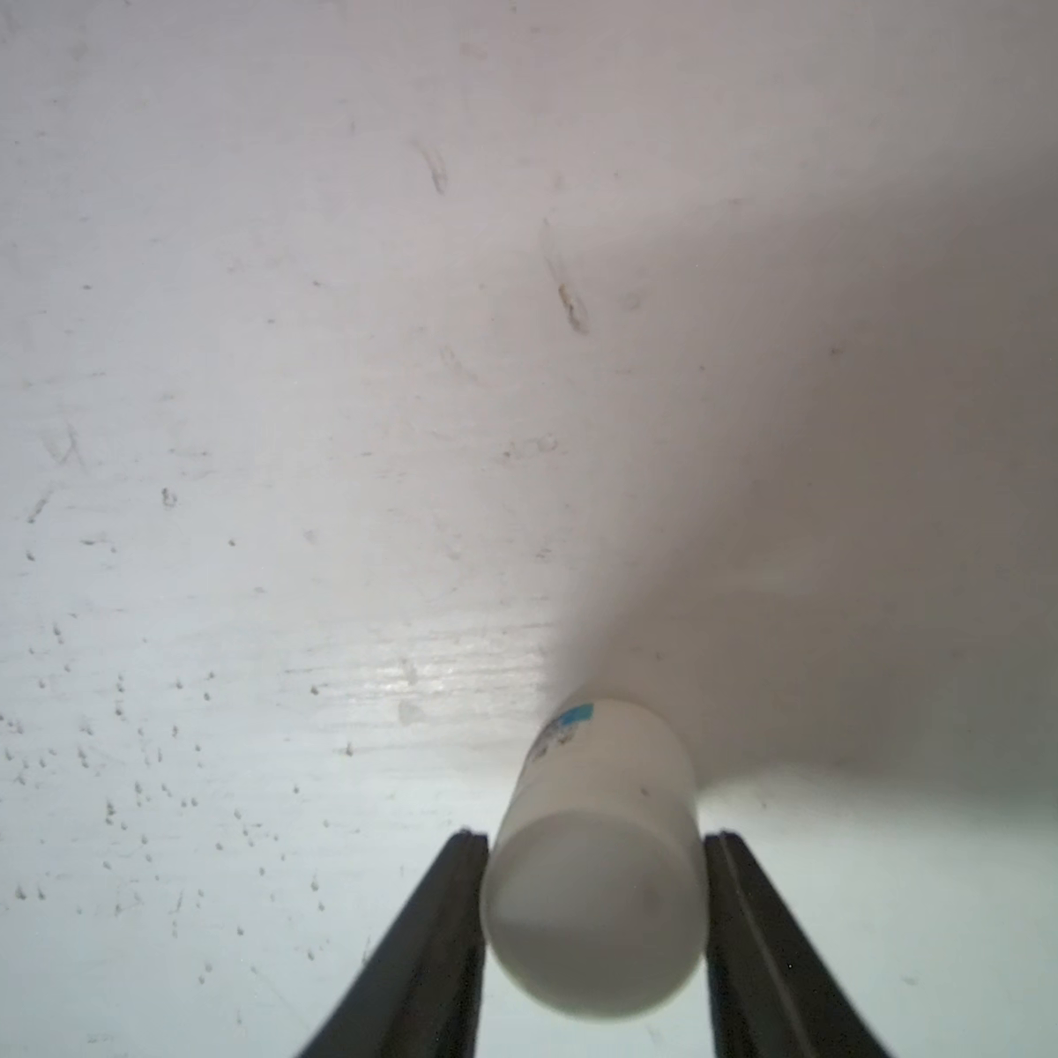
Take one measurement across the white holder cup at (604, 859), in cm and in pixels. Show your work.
Real size ≈ 3.1 cm
Opposite edges: (490, 859), (703, 859)
Size in pixels = 703 - 490 = 213 px
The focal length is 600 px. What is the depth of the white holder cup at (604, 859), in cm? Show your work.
Depth = focal length * real size / size in pixels = 600 * 3.1 / 213 = 8.7 cm
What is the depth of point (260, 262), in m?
0.106
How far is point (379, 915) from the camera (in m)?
0.137
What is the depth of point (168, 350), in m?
0.113
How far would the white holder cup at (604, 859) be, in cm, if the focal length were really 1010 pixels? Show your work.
Depth = focal length * real size / size in pixels = 1010 * 3.1 / 213 = 14.7 cm
